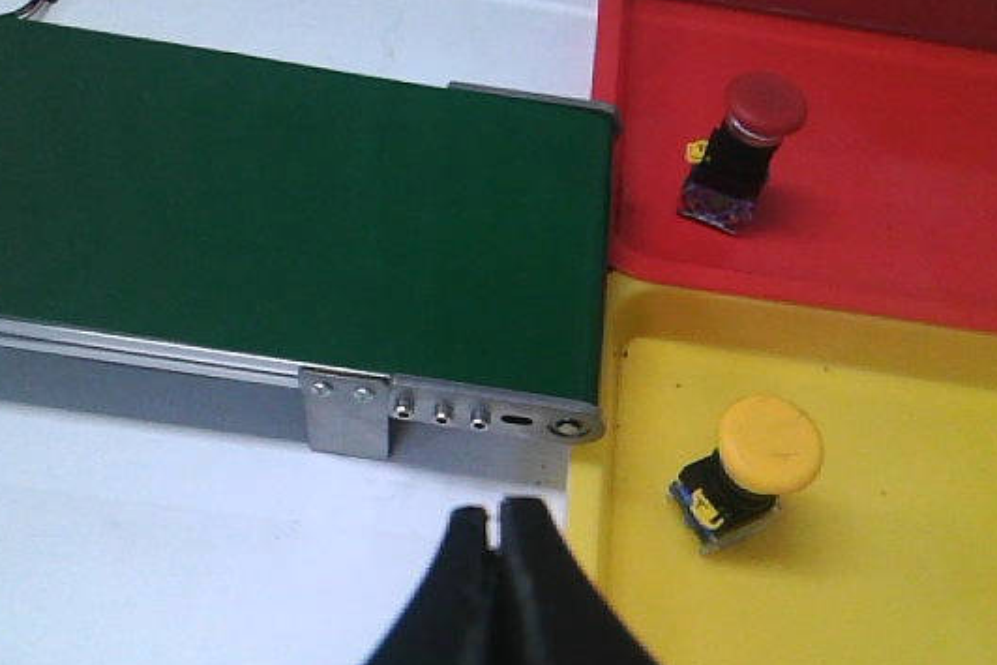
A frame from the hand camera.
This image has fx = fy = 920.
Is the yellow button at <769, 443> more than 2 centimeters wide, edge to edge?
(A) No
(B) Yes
B
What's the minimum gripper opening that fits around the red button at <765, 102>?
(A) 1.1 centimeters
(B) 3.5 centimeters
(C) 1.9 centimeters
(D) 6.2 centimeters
B
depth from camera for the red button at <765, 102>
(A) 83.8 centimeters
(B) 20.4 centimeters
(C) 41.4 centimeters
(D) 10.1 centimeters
C
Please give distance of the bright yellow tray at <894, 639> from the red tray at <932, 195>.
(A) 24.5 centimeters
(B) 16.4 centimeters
A
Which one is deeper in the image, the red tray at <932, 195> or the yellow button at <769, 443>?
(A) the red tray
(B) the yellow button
A
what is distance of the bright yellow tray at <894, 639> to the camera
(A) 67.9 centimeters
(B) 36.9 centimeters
B
